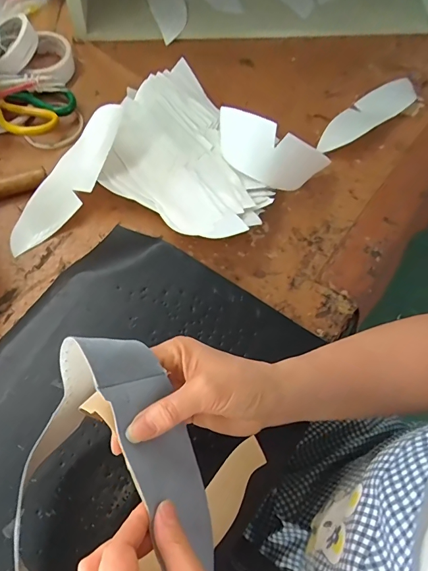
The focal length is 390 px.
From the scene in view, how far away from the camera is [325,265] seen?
0.503 m

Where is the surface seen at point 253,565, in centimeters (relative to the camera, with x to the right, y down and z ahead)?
(4.3, 29.3, 36.0)

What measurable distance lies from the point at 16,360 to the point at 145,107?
0.380 meters

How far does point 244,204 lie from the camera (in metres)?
0.500

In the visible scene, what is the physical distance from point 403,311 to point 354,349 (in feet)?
3.288

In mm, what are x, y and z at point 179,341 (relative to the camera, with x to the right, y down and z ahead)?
(-27, 45, 292)

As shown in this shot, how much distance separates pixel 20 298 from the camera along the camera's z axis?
43.9 cm

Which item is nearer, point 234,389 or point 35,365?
point 234,389

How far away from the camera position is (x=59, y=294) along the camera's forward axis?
0.425 meters

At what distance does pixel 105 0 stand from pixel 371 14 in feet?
1.778

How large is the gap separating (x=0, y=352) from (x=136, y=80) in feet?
1.490

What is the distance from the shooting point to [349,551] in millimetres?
234

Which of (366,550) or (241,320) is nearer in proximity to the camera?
(366,550)

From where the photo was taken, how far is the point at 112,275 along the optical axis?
44.4cm

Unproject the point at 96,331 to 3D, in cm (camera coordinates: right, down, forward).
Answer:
(-12.8, 5.2, 40.7)

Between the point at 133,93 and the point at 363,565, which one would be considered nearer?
the point at 363,565

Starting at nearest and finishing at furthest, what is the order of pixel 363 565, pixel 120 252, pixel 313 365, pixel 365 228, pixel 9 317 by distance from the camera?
pixel 363 565 < pixel 313 365 < pixel 9 317 < pixel 120 252 < pixel 365 228

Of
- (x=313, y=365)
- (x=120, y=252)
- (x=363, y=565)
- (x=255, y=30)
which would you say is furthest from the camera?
(x=255, y=30)

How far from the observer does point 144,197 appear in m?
0.510

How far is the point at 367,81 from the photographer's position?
0.693 meters

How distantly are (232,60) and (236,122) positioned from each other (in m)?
0.200

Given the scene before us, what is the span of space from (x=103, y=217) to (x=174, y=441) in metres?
0.331

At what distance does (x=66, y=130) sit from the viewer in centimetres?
58.9
